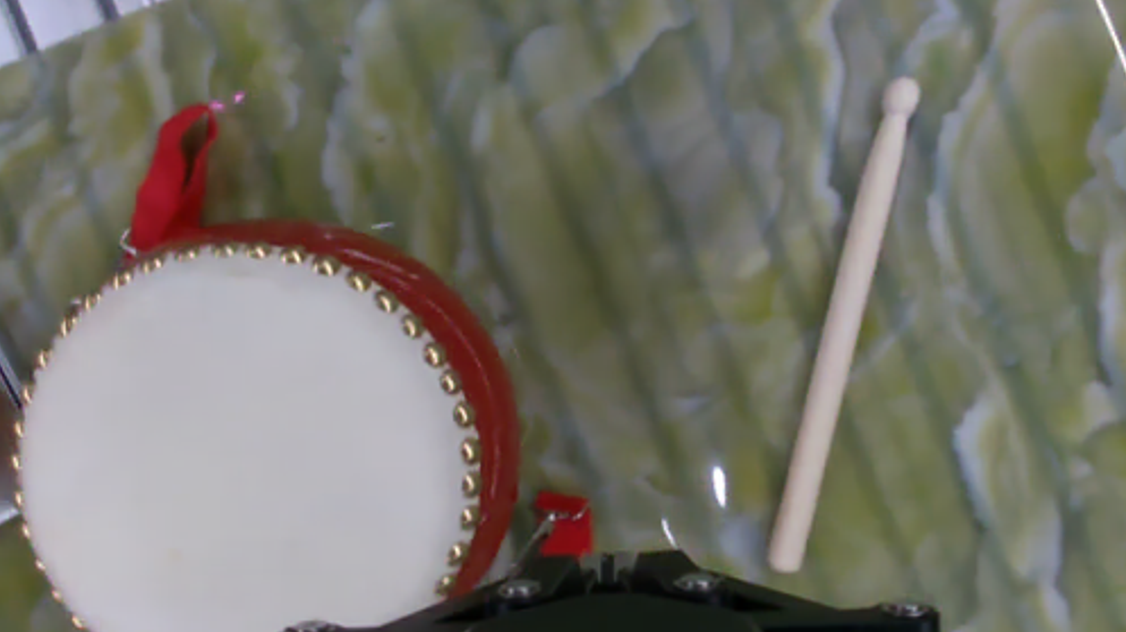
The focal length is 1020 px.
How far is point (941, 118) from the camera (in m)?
0.46
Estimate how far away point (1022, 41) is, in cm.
45.9
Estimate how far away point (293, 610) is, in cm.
36.0
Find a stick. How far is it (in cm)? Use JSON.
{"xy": [843, 327], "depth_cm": 45.6}
